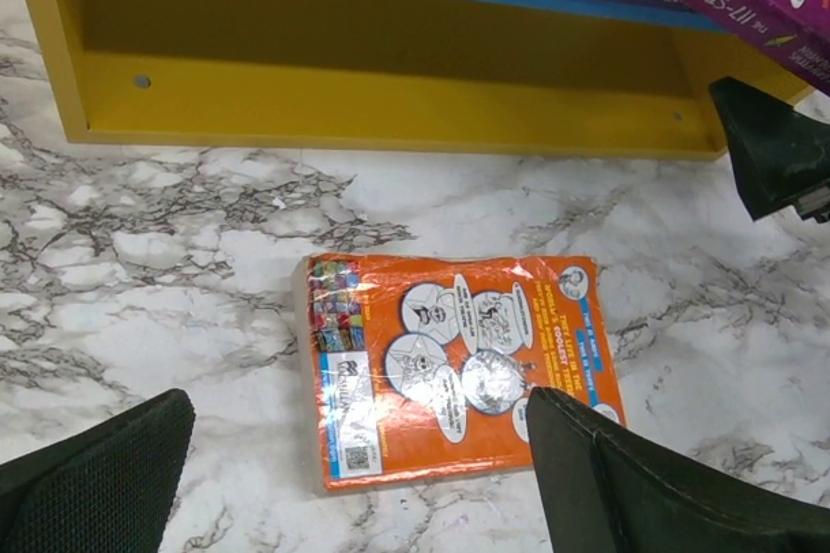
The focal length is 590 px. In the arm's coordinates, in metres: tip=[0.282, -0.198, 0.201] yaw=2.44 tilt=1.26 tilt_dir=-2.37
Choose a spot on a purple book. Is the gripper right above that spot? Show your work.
Purple book: at (808, 27)
Where the gripper would land: (262, 483)
Gap right in the image ~ 0.227 m
Gap up in the image ~ 0.207 m
Image right, in the arm's axes = (cos(yaw), sin(yaw)) = (cos(2.44), sin(2.44)) = (-0.764, 0.645)
Image up, in the arm's axes = (-sin(yaw), cos(yaw)) = (-0.645, -0.764)
Move = gap right * image right + gap up * image up = 0.227 * (-0.764, 0.645) + 0.207 * (-0.645, -0.764) = (-0.307, -0.012) m
New position = tip + move = (0.282, -0.198) + (-0.307, -0.012) = (-0.025, -0.210) m
Length of the move = sqrt((-0.307)**2 + (-0.012)**2) = 0.307 m
Lined up (within 0.02 m)? 0.307 >= 0.02, so no
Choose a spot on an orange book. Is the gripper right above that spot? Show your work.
Orange book: at (435, 337)
Where the gripper would land: (262, 483)
Gap right in the image ~ 0.090 m
Gap up in the image ~ 0.084 m
Image right, in the arm's axes = (cos(yaw), sin(yaw)) = (cos(2.44), sin(2.44)) = (-0.764, 0.645)
Image up, in the arm's axes = (-sin(yaw), cos(yaw)) = (-0.645, -0.764)
Move = gap right * image right + gap up * image up = 0.090 * (-0.764, 0.645) + 0.084 * (-0.645, -0.764) = (-0.123, -0.006) m
New position = tip + move = (0.282, -0.198) + (-0.123, -0.006) = (0.159, -0.204) m
Length of the move = sqrt((-0.123)**2 + (-0.006)**2) = 0.123 m
Lined up (within 0.02 m)? 0.123 >= 0.02, so no
